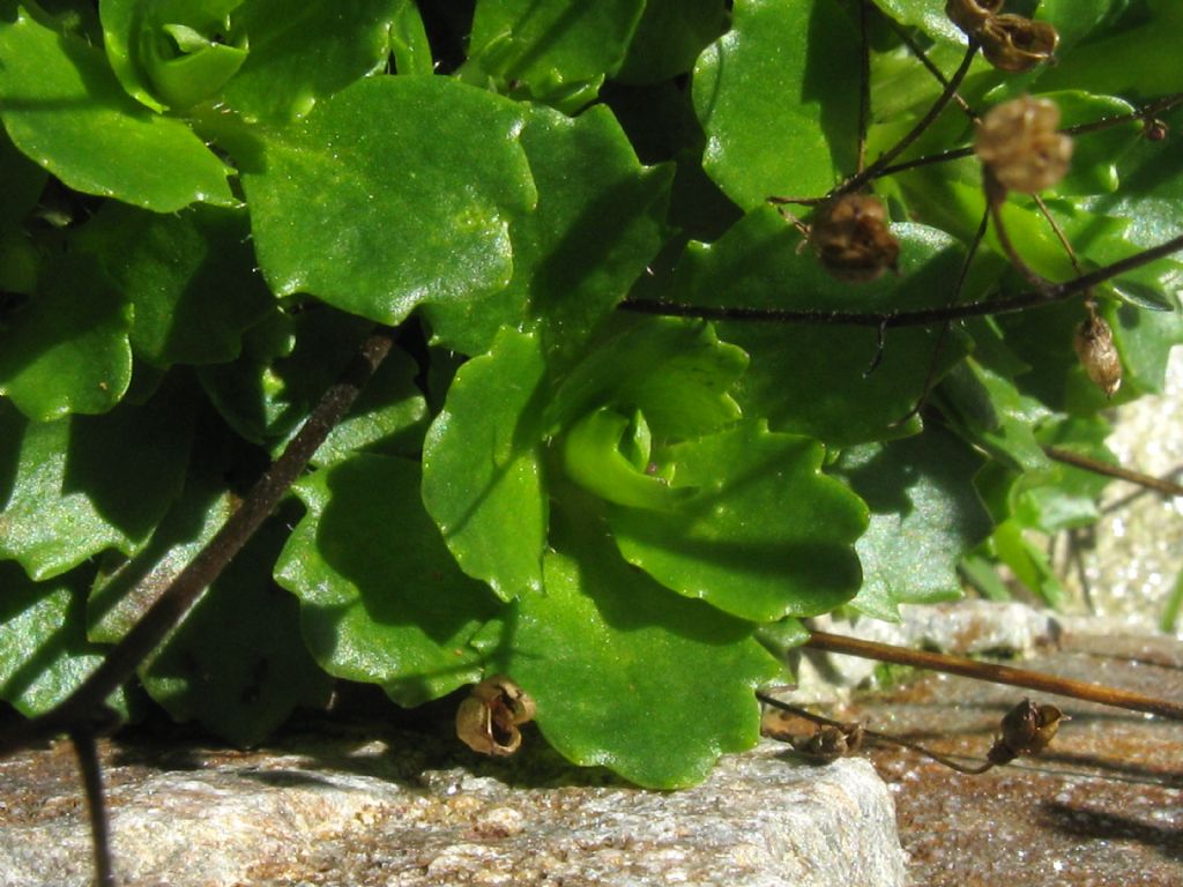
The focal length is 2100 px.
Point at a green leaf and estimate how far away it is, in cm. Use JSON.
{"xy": [630, 666], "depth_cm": 12.7}
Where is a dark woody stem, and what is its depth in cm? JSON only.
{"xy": [900, 144], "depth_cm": 12.6}
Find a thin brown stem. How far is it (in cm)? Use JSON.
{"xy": [875, 736], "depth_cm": 14.1}
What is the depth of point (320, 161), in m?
0.122
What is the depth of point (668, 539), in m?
0.129
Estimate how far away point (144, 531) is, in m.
0.131
